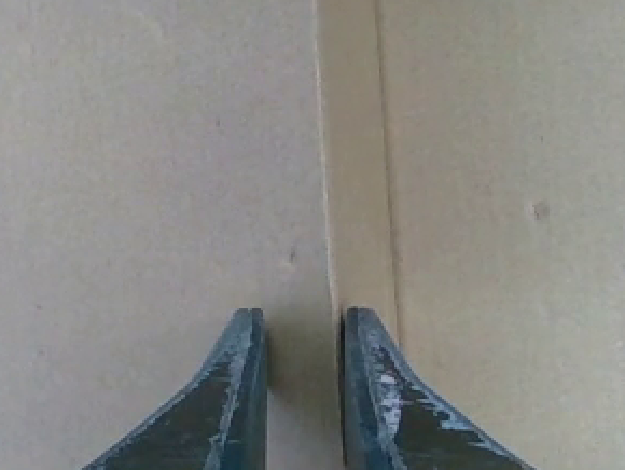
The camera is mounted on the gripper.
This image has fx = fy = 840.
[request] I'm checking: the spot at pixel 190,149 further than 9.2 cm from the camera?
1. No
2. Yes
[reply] 2
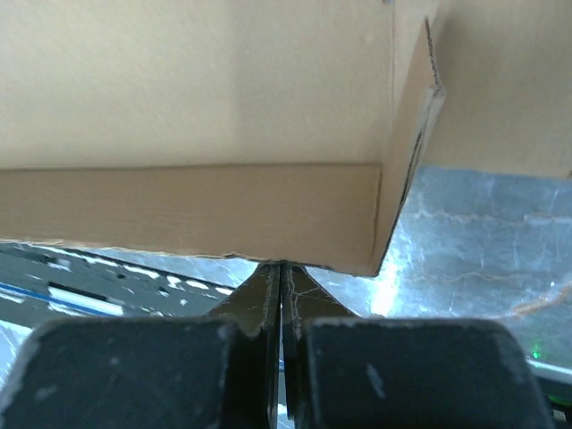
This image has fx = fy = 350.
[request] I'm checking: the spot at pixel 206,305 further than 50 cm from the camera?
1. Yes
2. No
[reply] 2
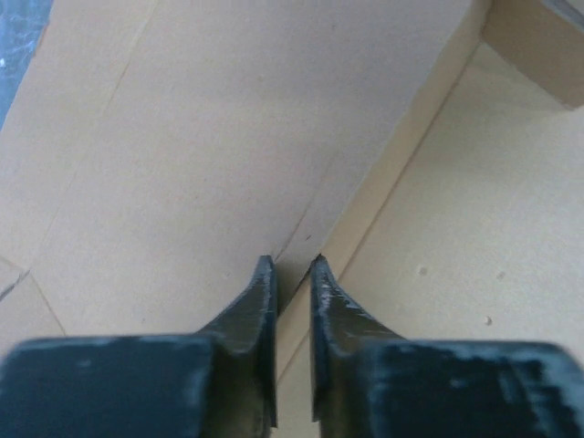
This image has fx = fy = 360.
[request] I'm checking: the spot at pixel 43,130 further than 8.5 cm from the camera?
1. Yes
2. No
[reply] 1
